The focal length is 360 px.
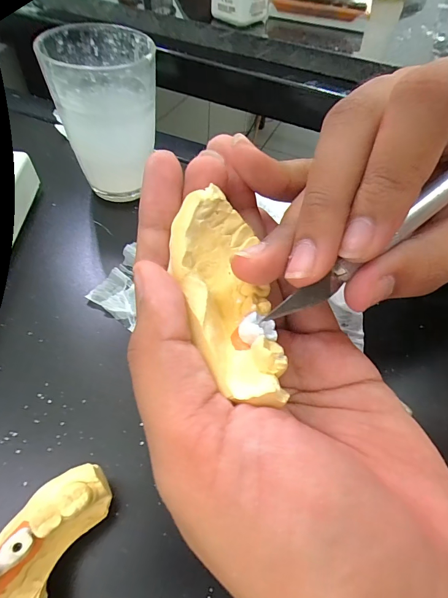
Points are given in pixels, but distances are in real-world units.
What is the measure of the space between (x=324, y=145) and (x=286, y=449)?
0.261 ft

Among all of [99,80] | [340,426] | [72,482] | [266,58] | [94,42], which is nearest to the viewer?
[340,426]

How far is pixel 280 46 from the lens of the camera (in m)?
0.309

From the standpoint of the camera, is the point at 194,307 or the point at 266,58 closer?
the point at 194,307

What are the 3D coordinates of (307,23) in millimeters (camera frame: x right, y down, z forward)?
(79, -261, 338)

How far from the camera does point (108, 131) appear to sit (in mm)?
218

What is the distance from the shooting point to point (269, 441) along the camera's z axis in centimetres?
7.6

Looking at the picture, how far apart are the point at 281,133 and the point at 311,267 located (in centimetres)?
27.9

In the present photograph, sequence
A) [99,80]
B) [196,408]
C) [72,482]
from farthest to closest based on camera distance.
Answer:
[99,80]
[72,482]
[196,408]

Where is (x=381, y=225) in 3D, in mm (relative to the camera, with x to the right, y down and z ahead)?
(40, -18, 90)

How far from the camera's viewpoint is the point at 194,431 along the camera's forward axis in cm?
7.7

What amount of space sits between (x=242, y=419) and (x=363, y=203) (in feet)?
0.204

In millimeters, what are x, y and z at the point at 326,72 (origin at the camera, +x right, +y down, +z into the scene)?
(88, -196, 309)

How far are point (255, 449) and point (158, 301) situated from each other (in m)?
0.042

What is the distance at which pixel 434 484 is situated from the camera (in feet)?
0.301

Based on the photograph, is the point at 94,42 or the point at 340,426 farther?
the point at 94,42

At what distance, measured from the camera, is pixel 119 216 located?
272mm

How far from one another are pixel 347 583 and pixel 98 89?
232mm

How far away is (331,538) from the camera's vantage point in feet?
0.221

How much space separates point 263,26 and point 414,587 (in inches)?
16.20

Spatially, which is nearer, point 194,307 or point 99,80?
point 194,307

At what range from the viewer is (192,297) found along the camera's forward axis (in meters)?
0.100

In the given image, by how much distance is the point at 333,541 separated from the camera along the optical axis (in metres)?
0.067
